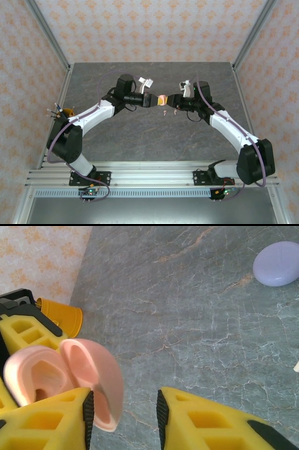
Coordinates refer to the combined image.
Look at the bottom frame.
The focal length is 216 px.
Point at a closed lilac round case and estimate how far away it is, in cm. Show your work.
Location: (276, 262)
Edges: (275, 242), (275, 286)
Apparent size = 286 - 242 = 44 px
True size: about 4.8 cm
Depth = focal length * true size / apparent size = 216 * 4.8 / 44 = 23.6 cm
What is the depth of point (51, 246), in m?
0.719
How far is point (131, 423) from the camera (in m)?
0.366
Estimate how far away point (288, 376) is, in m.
0.214
